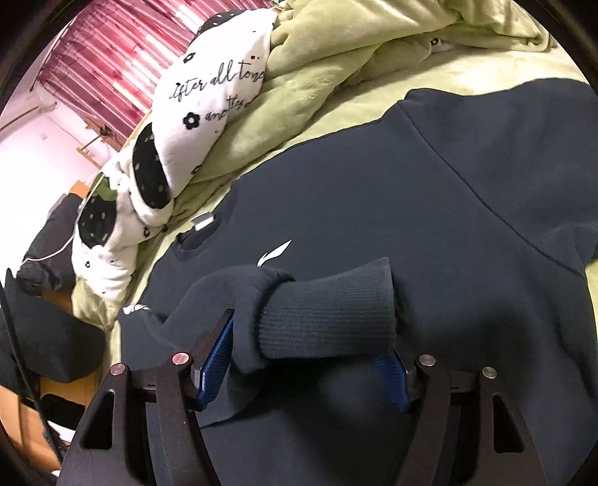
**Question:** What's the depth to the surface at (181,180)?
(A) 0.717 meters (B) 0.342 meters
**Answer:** B

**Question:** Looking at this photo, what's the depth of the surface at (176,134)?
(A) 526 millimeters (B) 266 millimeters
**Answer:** B

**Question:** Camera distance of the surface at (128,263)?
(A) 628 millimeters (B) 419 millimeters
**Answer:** B

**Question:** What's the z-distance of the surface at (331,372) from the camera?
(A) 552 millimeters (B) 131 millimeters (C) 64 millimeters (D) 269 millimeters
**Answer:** B

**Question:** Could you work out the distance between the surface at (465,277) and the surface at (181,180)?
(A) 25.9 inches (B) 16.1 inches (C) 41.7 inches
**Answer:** B

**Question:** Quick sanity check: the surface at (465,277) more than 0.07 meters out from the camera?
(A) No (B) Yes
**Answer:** B

